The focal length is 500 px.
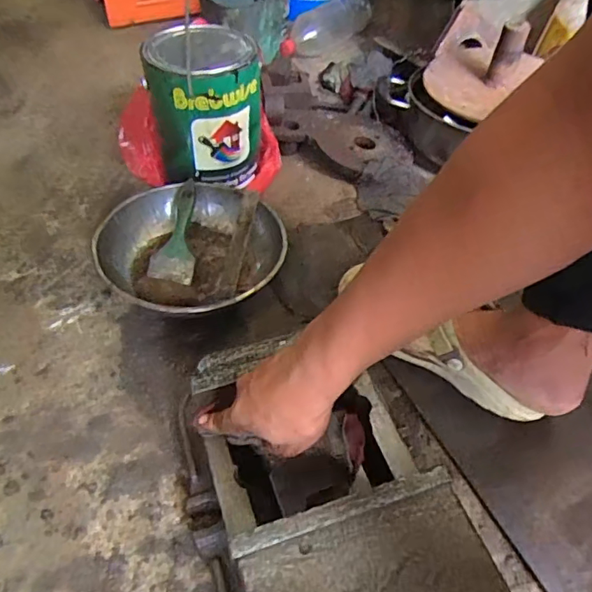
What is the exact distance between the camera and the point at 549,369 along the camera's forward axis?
1.608 ft

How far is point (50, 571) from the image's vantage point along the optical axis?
0.452 metres

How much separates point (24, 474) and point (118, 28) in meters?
1.332

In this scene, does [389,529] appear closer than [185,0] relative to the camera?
Yes

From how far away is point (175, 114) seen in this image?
72.6 cm

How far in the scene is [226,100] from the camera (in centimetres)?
71.5

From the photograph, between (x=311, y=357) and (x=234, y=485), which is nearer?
(x=311, y=357)

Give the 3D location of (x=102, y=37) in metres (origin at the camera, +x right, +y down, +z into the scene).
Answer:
(-0.537, -0.717, 1.390)

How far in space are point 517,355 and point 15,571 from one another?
520mm

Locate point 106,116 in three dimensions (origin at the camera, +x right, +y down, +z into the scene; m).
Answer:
(-0.400, -0.376, 1.050)

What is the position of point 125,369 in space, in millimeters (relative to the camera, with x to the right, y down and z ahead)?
(-208, 91, 603)

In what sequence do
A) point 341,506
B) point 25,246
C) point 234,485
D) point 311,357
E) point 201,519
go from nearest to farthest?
1. point 311,357
2. point 341,506
3. point 234,485
4. point 201,519
5. point 25,246

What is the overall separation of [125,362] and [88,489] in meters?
0.158

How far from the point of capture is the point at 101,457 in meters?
0.528

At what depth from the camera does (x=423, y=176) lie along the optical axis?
2.865 feet

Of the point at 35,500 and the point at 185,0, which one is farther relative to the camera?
the point at 185,0

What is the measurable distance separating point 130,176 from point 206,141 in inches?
7.67

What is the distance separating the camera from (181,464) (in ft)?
1.701

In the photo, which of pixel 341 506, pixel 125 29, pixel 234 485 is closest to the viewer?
pixel 341 506

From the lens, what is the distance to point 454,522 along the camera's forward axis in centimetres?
38.0

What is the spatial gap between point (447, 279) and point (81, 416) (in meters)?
0.453

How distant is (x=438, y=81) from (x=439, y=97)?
3.2 centimetres

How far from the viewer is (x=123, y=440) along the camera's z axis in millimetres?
541
